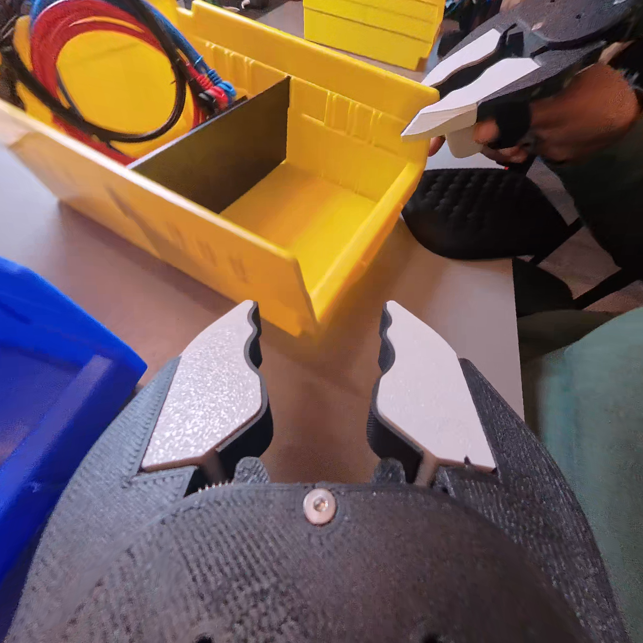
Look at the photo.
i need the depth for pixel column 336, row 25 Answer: About 57.7 cm.
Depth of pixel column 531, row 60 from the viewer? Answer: About 18.6 cm.
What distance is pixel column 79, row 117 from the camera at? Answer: About 20.9 cm.
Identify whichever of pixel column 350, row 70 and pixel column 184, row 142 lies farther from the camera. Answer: Pixel column 350, row 70.
